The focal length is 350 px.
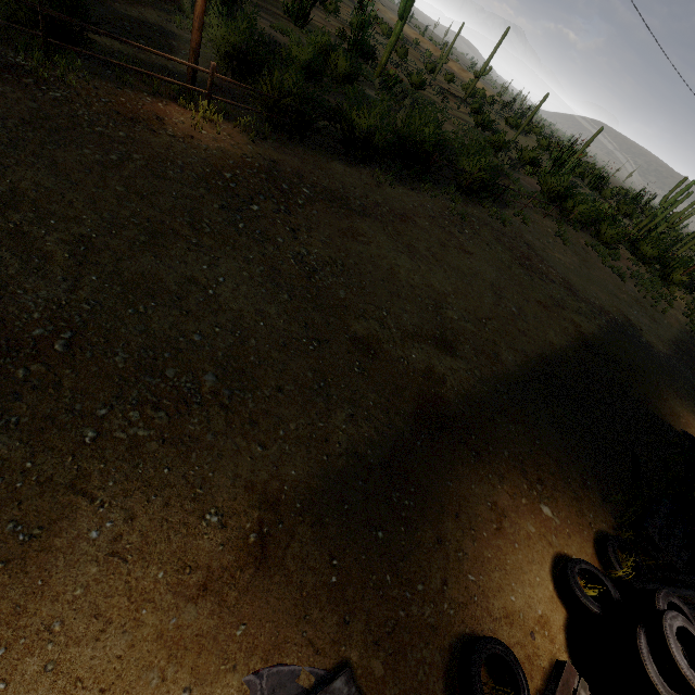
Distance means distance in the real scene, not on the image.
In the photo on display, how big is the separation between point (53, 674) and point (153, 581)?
26.2 inches

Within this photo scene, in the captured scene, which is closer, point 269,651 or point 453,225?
point 269,651

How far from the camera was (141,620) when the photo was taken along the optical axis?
2.54m

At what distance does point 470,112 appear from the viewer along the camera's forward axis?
43250 mm

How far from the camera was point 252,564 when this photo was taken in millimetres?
3051

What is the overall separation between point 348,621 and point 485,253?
406 inches

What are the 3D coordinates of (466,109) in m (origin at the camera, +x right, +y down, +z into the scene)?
(15.71, -31.49, 45.91)

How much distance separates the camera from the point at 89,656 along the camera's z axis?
2.33 meters

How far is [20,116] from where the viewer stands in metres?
5.27

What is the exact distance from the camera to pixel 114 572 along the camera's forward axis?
263cm

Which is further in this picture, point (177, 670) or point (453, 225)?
point (453, 225)

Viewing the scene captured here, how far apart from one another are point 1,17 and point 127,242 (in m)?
6.25

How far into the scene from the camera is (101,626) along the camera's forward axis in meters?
2.44

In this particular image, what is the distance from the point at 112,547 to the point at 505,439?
5260 millimetres

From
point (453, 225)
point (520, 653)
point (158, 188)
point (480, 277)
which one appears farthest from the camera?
point (453, 225)

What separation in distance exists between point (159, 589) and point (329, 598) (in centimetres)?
145

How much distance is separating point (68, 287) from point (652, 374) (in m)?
14.3

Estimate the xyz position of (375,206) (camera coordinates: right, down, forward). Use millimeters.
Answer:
(729, -3702, 9148)

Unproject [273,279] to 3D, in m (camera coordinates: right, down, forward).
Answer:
(-1.15, -1.05, 5.38)

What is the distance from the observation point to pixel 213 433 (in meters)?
3.55

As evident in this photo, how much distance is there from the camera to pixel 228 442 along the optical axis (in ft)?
11.7

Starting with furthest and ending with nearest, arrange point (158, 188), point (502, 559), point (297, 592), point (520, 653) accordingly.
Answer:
1. point (158, 188)
2. point (502, 559)
3. point (520, 653)
4. point (297, 592)

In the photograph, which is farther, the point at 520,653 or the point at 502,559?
the point at 502,559
